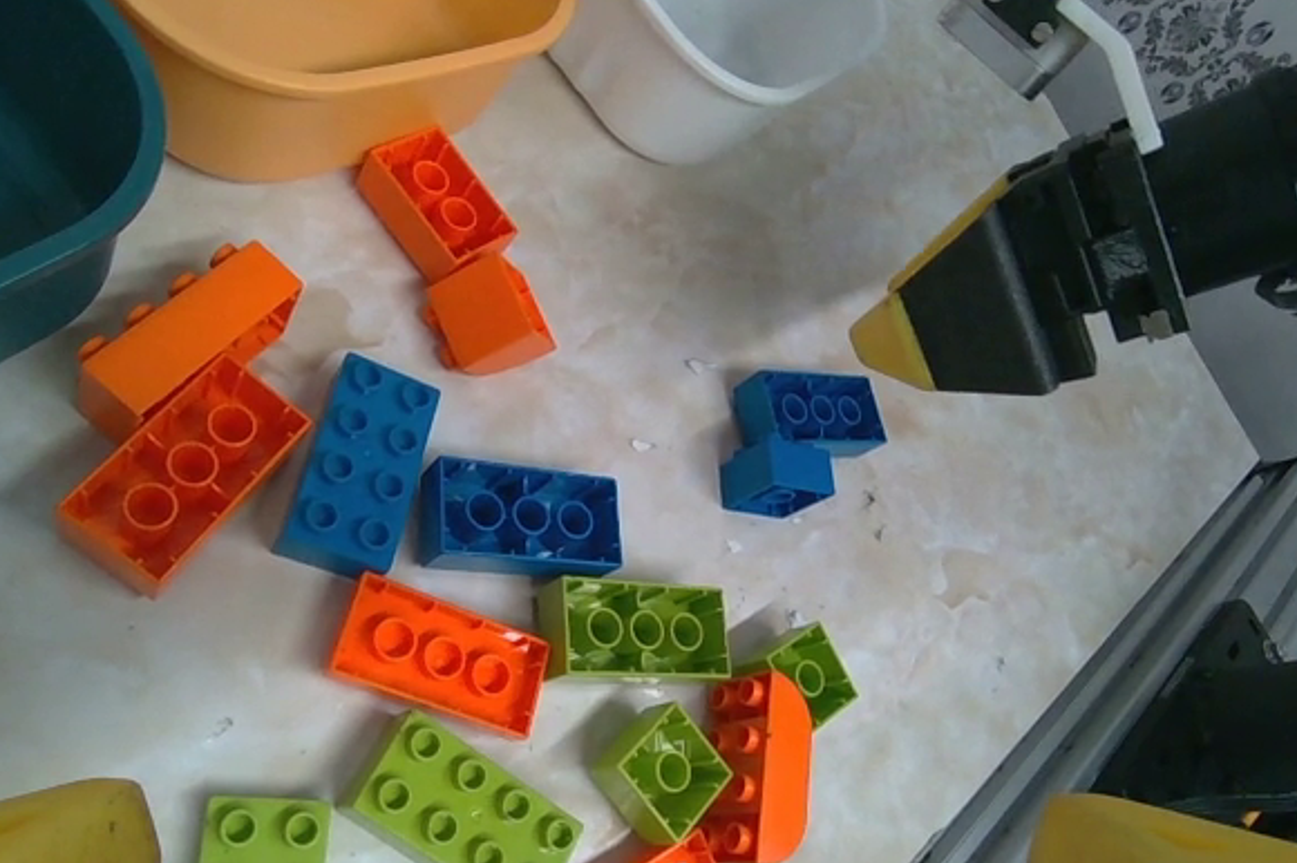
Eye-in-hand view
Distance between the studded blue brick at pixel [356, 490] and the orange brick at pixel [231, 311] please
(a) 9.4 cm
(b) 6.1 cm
b
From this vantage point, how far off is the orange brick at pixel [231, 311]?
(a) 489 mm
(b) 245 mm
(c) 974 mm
b
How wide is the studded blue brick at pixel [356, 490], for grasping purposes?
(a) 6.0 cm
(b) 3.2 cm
b
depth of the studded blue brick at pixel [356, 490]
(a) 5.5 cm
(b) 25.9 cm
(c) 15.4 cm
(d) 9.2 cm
b
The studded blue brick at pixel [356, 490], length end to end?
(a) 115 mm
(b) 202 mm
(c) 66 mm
c
